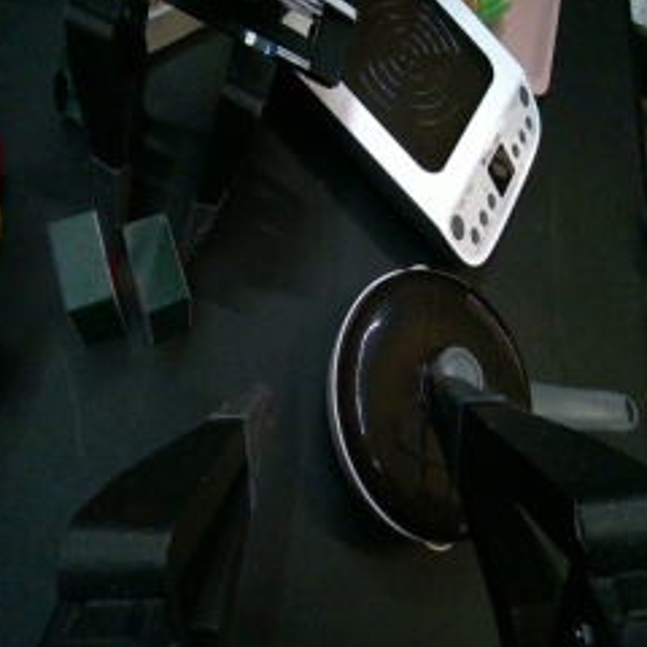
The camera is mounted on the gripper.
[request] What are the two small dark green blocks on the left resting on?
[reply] The dark table surface
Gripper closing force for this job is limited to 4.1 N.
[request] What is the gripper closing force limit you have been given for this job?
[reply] The gripper closing force limit is 4.1 N.
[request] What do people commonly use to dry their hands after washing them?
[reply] A towel
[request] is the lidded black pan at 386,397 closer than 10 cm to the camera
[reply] No
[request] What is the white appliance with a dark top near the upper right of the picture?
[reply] It is a portable electric cooktop with buttons on its front panel.
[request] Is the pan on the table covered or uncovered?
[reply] The pan is covered with a lid.
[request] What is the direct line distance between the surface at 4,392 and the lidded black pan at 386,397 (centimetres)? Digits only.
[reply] 17.9
